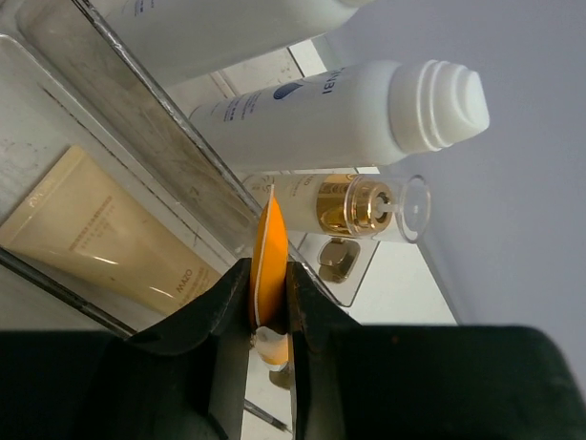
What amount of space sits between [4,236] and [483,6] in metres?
0.321

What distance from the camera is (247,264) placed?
0.441 ft

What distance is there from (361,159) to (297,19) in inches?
2.42

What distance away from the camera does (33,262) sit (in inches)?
6.33

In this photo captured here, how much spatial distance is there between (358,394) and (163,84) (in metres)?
0.185

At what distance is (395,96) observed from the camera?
0.137 m

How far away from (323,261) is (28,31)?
215 mm

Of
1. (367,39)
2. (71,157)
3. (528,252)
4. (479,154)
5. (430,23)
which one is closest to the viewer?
(71,157)

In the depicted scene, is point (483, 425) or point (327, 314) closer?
point (483, 425)

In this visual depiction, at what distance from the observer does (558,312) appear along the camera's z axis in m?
0.518

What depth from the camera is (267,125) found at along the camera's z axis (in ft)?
0.583

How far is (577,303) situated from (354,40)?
0.435 metres

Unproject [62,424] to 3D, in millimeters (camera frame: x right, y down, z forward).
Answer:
(-18, 16, 28)

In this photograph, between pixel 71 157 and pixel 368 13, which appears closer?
pixel 71 157

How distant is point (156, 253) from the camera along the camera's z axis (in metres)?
0.187

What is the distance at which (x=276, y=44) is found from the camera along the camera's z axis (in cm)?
13.6

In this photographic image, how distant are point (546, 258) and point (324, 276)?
32.2cm

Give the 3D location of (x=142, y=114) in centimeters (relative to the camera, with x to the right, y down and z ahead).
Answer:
(-6.7, -4.7, 16.5)

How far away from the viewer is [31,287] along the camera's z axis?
16.5cm

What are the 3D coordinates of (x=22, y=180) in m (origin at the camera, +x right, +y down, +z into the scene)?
(-0.120, -0.017, 0.161)

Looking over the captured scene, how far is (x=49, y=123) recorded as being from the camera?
0.552 feet

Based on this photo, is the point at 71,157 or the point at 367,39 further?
the point at 367,39

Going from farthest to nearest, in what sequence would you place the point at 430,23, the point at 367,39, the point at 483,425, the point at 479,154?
the point at 479,154 → the point at 367,39 → the point at 430,23 → the point at 483,425
